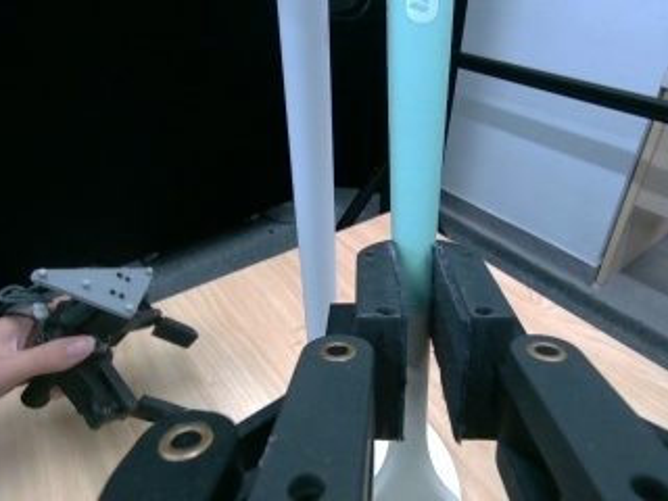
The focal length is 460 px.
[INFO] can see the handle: Yep
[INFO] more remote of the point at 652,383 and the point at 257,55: The point at 257,55
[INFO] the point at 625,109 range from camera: 97 centimetres
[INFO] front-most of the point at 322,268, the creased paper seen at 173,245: Creased paper not visible
